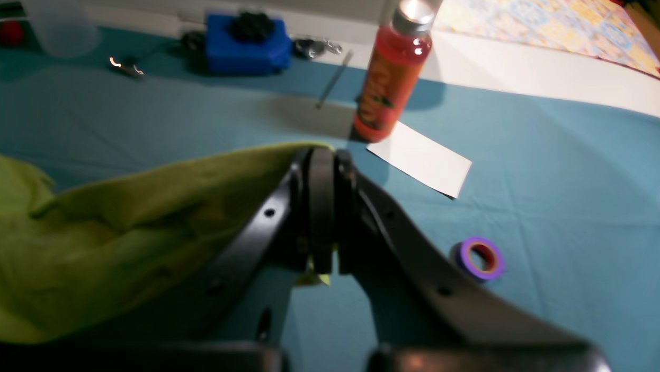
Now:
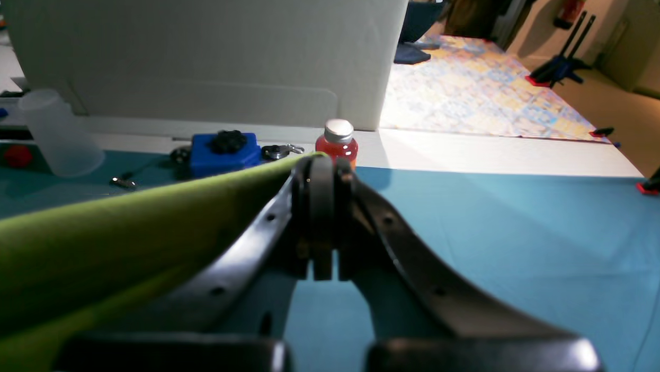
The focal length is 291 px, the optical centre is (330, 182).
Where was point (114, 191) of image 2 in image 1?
[116, 80]
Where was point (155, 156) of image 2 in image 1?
[164, 40]
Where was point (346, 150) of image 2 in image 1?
[417, 47]
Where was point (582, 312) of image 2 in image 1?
[635, 261]
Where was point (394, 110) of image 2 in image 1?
[452, 7]
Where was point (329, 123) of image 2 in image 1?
[402, 3]
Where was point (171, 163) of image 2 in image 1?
[183, 50]
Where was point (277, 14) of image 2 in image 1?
out of view
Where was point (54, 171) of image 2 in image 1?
[46, 50]
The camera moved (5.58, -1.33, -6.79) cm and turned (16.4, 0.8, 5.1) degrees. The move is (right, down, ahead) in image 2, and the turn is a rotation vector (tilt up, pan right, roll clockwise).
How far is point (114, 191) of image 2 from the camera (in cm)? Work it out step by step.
In image 1: (116, 80)
Lens distortion: small
With the camera's turn undone = (116, 80) rotated by (-16.4, -0.8, -5.1) degrees = (116, 185)
Shift in y = 185 − 191 = -6 px, too small to triangulate
Depth by eye ≈ 49.6 cm
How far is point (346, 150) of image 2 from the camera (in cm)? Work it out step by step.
In image 1: (417, 47)
Lens distortion: small
With the camera's turn undone = (417, 47) rotated by (-16.4, -0.8, -5.1) degrees = (398, 133)
Shift in x = 398 − 346 = 52 px
Pixels from centre = 398 − 330 = 68 px
Depth = (focal length × move right − pixels from centre × move ahead) / shift = (291 × 5.58 − 68 × (-6.79)) / 52 = (1623.78 − (-461.72)) / 52 = 2085.5 / 52 = 40.1 cm
